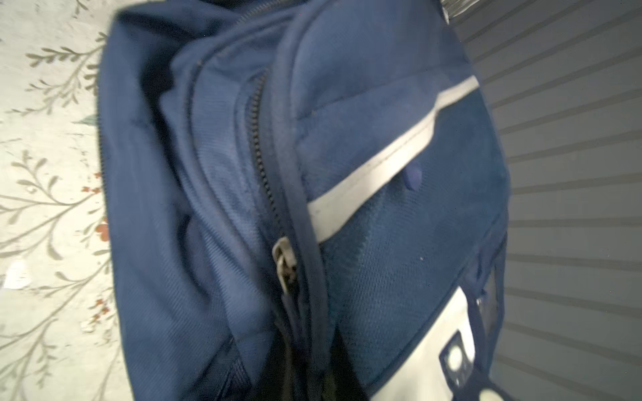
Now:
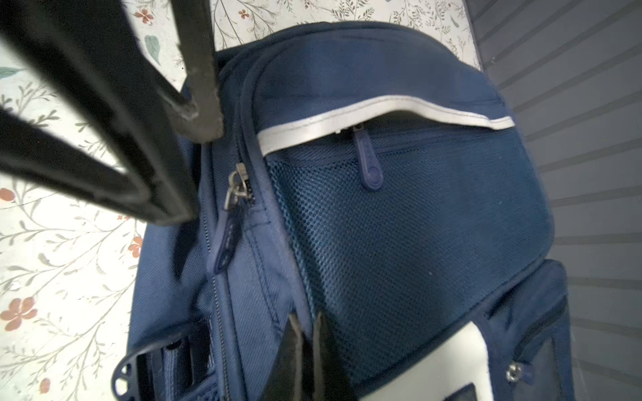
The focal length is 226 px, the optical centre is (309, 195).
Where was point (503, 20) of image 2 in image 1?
[478, 57]
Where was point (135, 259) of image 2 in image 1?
[105, 242]
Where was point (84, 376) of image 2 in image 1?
[23, 387]
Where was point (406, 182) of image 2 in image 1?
[433, 202]
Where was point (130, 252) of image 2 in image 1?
[98, 233]
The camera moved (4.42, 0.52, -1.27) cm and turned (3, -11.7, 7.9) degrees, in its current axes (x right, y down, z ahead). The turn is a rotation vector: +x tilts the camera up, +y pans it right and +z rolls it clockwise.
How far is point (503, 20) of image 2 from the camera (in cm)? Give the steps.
Match in image 1: (478, 57)
Lens distortion: small, but non-square pixels can throw off triangulation
Estimated depth ≈ 44.2 cm
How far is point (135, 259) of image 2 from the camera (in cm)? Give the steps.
Match in image 1: (105, 242)
Lens distortion: small
Without the rotation = (105, 242) rotated by (-3, 11.7, -7.9) degrees = (182, 268)
Parallax in x = 182 - 135 = 47 px
Pixels from centre = 182 - 309 = -127 px
Depth = (focal length * move right - pixels from centre * move ahead) / parallax = (226 * 4.42 - (-127) * (-1.27)) / 47 = (998.92 - 161.29) / 47 = 837.63 / 47 = 17.8 cm
